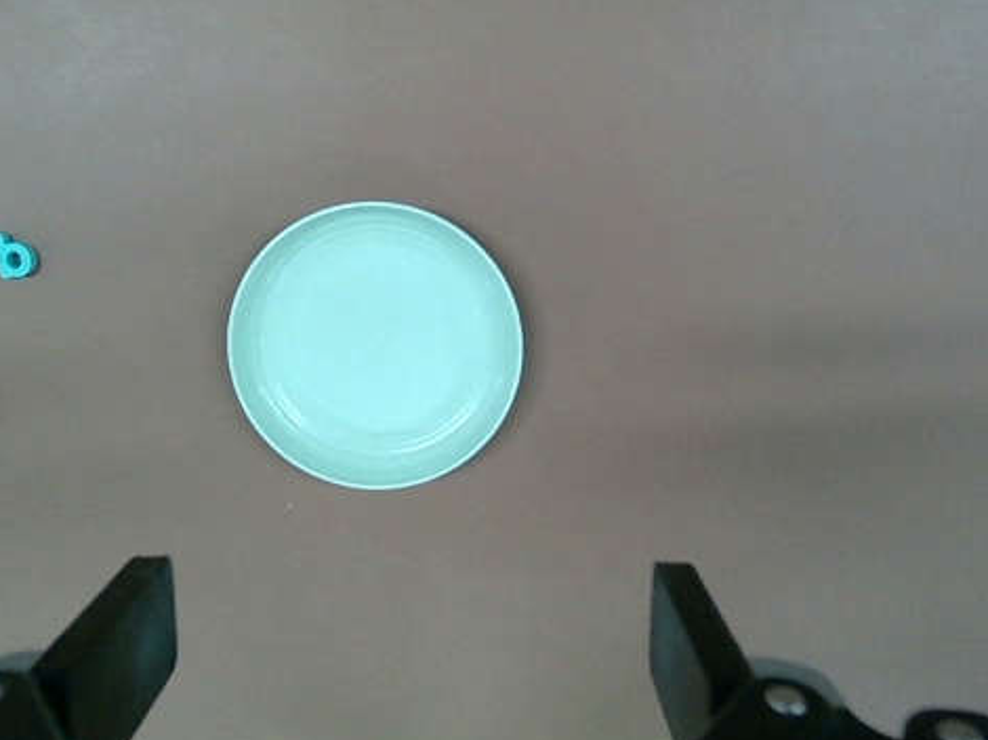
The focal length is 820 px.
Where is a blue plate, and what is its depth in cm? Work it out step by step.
Location: (373, 333)
Endpoints: (228, 345), (522, 345)
Apparent size = 522 - 228 = 294 px
Actual size: about 19.9 cm
Depth = focal length * actual size / apparent size = 820 * 19.9 / 294 = 55.5 cm
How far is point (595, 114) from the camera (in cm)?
54.5
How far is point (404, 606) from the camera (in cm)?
60.4
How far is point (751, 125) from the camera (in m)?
0.545
